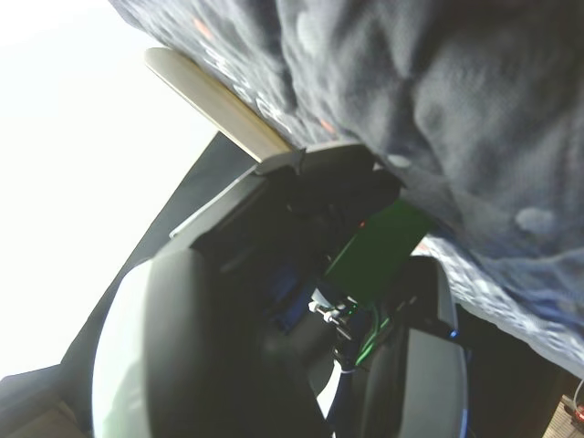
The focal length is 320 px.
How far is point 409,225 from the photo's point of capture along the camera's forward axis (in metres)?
0.128

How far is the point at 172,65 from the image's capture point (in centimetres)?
22.6
